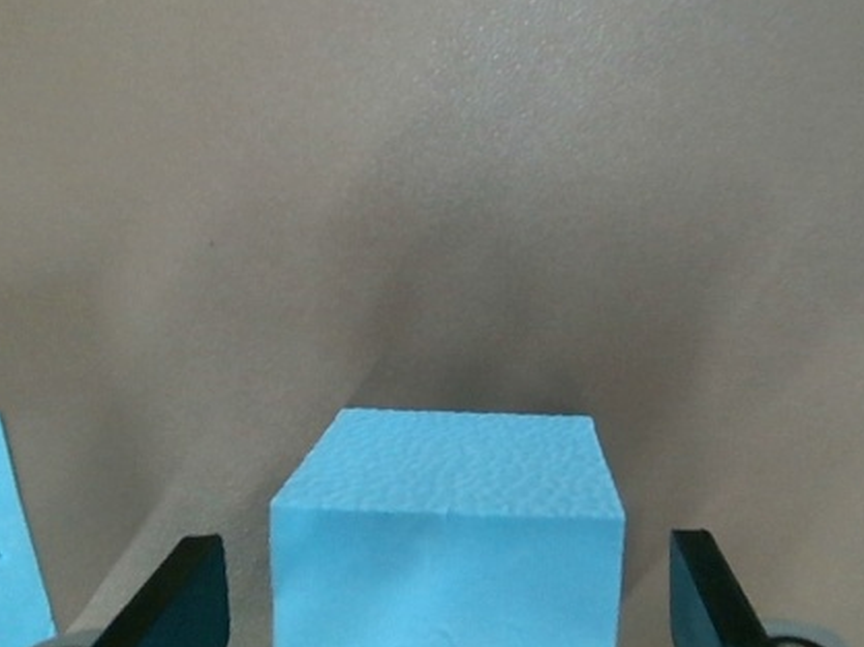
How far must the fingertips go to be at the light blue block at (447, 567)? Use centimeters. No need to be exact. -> 3
